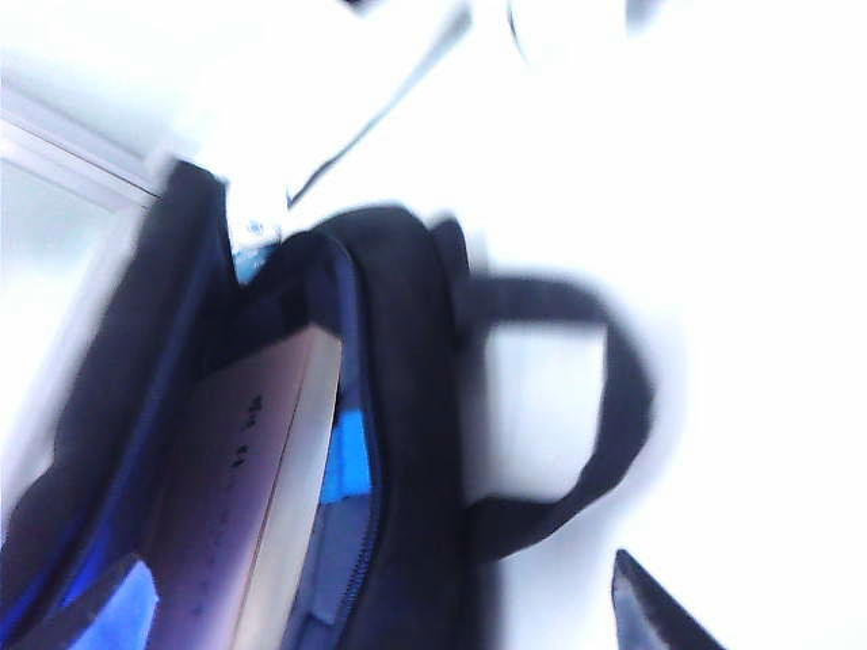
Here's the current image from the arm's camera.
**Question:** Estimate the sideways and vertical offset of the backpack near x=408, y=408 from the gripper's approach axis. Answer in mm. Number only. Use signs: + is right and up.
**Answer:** [-8, -82]

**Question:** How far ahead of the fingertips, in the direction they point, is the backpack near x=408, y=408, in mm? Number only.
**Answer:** 136

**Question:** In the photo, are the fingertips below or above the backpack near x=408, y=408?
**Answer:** below

